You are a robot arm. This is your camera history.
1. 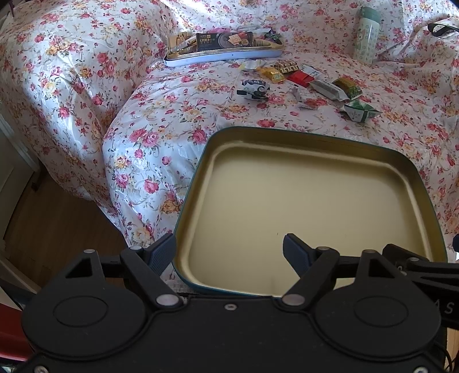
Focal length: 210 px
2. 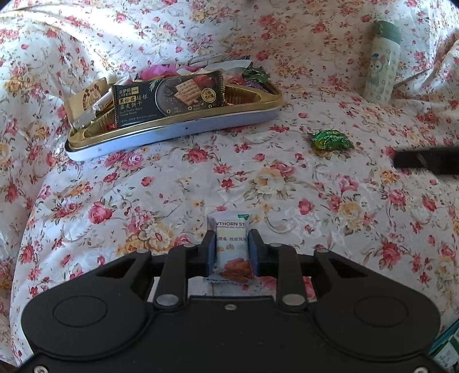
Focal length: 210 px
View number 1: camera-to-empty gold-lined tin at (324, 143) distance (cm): 27.2
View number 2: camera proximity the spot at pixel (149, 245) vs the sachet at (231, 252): sachet at (231, 252)
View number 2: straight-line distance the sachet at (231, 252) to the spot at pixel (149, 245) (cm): 7.5
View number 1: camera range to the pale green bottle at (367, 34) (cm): 40.1
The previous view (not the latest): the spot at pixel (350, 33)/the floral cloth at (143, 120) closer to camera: floral cloth at (143, 120)
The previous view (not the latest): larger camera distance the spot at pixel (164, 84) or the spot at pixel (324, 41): spot at pixel (324, 41)
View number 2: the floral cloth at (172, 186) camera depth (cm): 20.2
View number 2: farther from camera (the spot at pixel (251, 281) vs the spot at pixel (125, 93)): spot at pixel (125, 93)
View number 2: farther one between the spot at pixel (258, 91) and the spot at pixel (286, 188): spot at pixel (258, 91)
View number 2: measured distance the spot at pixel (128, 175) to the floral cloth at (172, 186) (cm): 5.8
